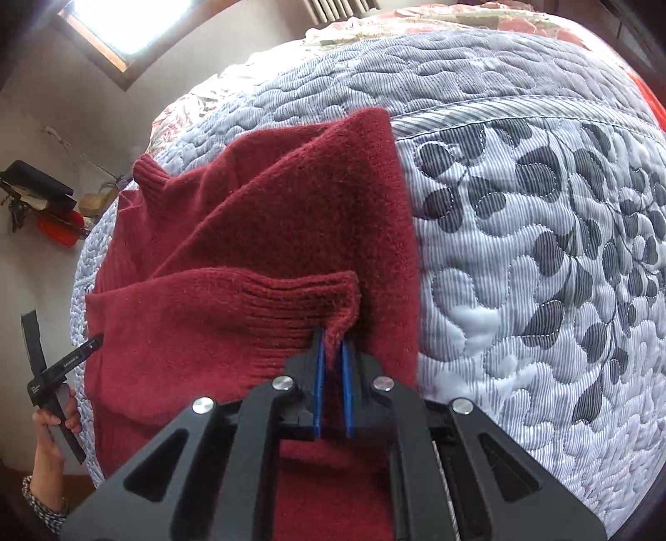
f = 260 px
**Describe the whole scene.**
A black gripper with blue-lined fingertips is pinching a folded dark red knitted garment that lies on a grey quilted surface with a leafy pattern. At the left edge, a person's hand holds another black device, and a bright window is visible at the top left.

**How far into the scene is the point at (x=287, y=176), counting from the camera? No need to be exact.**
11 centimeters

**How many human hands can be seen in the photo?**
One

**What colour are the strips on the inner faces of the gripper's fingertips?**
Blue

**Who's closer to the camera, the point at (x=517, y=150) or the point at (x=232, y=72)?**
the point at (x=517, y=150)

**Has the ribbed sleeve cuff at (x=308, y=304) got more than 5.1 centimeters of space between it and the camera? Answer yes or no.**
yes

**From the camera's point of view, which is nearer: the point at (x=393, y=103) or the point at (x=171, y=378)?**
the point at (x=393, y=103)

